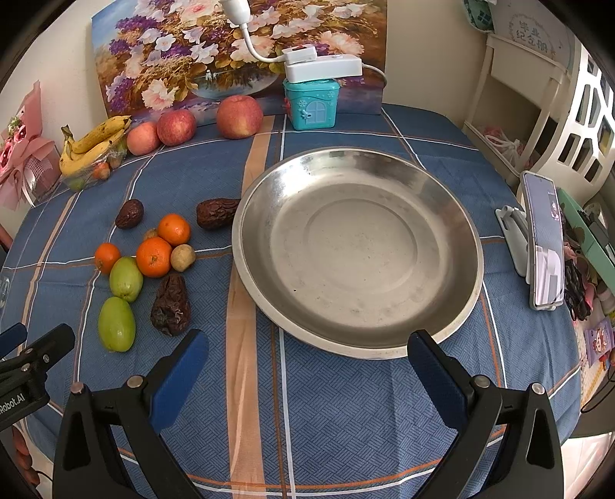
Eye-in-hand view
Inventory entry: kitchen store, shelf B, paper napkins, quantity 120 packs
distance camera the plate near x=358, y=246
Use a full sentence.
The camera sees the plate near x=358, y=246 at a depth of 0.220 metres.
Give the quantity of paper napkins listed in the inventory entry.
120 packs
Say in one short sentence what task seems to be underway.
A robot seems to be about to sort or move items from the table into a container.
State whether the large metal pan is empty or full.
It is empty.
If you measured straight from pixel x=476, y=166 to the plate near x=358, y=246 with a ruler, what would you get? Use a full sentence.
A straight line from pixel x=476, y=166 to the plate near x=358, y=246 would be 0.299 metres long.
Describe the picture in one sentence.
Robot gripper arms reach over a blue striped tablecloth holding a large round metal pan, with oranges, green and dark wrinkled fruits to its left, and apples and bananas near a floral painting at the back.
